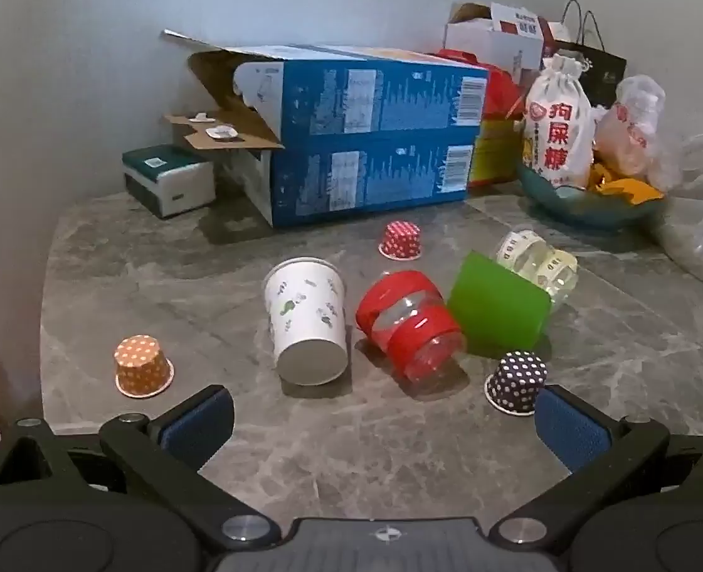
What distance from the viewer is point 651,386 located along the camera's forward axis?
0.349 m

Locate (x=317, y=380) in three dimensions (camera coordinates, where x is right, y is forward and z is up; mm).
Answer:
(-26, 339, -69)

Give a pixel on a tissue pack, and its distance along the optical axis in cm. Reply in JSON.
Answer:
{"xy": [170, 178], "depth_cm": 55.6}

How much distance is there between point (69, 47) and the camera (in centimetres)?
51.1

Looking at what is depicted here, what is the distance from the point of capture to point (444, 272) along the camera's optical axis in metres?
0.500

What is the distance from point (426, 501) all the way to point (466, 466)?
0.039m

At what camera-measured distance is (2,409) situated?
0.681m

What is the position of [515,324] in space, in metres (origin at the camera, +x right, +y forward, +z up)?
(0.132, 0.362, -0.031)

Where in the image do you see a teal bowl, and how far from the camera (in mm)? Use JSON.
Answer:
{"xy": [591, 203], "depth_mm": 561}

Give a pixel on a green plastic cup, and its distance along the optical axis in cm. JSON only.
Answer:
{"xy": [500, 305], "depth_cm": 36.1}

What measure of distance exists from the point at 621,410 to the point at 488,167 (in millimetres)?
487

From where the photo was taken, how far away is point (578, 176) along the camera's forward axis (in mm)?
574

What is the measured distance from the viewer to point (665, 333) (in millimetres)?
416

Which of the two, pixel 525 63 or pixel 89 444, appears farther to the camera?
pixel 525 63

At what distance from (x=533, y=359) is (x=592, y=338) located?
0.118 m

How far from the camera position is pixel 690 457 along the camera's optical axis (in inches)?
2.91

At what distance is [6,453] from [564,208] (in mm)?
648

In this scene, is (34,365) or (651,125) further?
(34,365)

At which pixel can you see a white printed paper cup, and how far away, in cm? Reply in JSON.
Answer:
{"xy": [308, 318], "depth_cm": 32.8}

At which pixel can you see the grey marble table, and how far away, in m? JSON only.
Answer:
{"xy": [359, 459], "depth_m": 0.291}

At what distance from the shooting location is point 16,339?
2.140ft

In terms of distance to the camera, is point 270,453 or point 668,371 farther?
point 668,371
